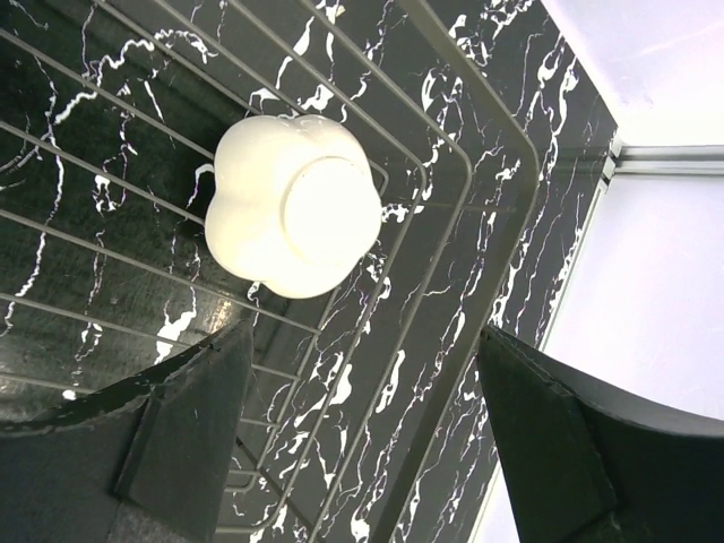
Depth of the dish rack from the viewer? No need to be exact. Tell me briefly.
The camera is 7 in from the dish rack.
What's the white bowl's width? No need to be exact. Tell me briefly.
Around 3 in, I'd say.
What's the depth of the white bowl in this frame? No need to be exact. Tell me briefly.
Somewhere near 8 in.
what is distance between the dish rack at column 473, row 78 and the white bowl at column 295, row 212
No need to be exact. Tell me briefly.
Close to 4 in.
